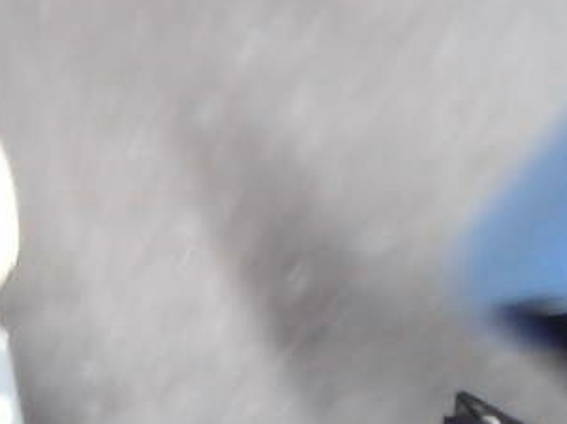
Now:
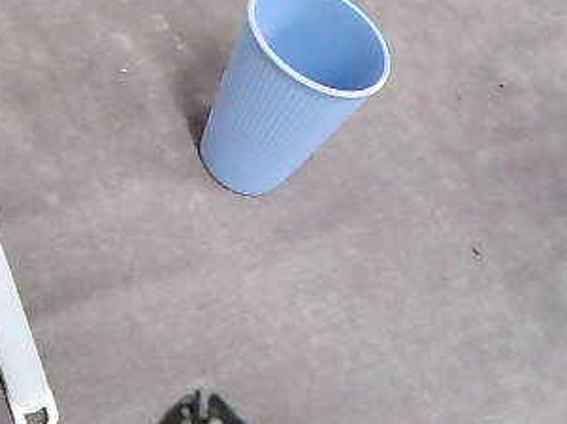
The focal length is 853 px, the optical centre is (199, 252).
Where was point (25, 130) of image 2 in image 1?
[73, 327]
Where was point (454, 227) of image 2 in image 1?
out of view
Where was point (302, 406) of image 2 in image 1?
out of view
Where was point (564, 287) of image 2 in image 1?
out of view
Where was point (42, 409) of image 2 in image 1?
out of view
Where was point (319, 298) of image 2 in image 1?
out of view
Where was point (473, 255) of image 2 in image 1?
out of view
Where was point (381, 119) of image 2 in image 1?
[454, 324]
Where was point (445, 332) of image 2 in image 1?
out of view
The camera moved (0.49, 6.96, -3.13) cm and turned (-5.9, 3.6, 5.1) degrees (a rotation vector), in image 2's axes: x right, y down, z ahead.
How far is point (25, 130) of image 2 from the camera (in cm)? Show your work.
Match in image 1: (73, 327)
Lens distortion: small
Corrected for the turn = (73, 327) rotated by (5.9, -3.6, -5.1) degrees = (22, 253)
Parallax in y = 253 - 130 = 123 px
Pixels from centre = 253 - 252 = 1 px
Depth = (focal length * move down - pixels from centre * move ahead) / parallax = (853 * 6.96 - 1 * (-3.13)) / 123 = (5936.88 - (-3.13)) / 123 = 5940.01 / 123 = 48.3 cm
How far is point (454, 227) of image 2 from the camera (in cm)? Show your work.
Match in image 1: out of view, so can't triangulate
Depth by eye ~ 57.8 cm
